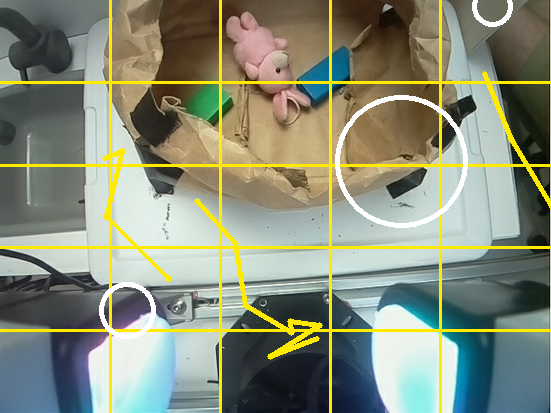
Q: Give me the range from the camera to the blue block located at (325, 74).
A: Roughly 0.273 meters.
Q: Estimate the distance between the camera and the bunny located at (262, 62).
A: Roughly 0.258 meters.
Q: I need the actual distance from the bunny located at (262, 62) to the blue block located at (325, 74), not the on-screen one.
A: Roughly 0.064 meters.
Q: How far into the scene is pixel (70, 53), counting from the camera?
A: Roughly 0.294 meters.
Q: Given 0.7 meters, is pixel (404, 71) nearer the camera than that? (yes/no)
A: Yes.
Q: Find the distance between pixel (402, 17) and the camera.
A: Roughly 0.221 meters.
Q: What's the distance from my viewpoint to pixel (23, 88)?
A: Roughly 0.298 meters.
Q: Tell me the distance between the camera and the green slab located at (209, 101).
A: Roughly 0.270 meters.
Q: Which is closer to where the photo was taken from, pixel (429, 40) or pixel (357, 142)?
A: Pixel (429, 40).
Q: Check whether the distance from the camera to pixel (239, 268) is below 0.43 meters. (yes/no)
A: Yes.
